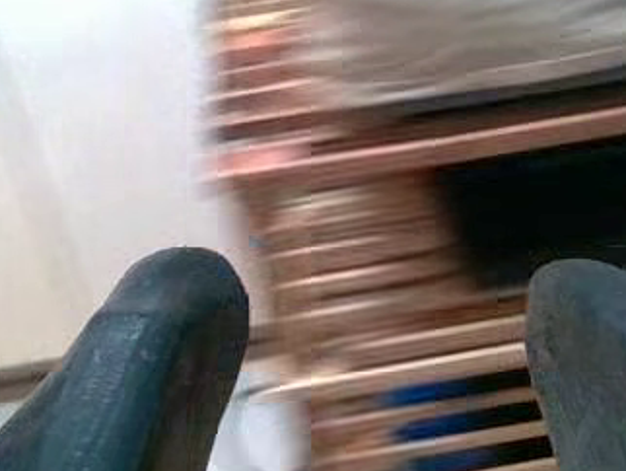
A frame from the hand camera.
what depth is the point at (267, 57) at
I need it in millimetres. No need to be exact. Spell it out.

six hundred ninety-nine millimetres

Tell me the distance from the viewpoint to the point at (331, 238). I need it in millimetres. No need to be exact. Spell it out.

seven hundred eighty-four millimetres

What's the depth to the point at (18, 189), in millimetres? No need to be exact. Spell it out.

one thousand forty-five millimetres

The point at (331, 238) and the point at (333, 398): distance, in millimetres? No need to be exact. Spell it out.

one hundred ninety-one millimetres

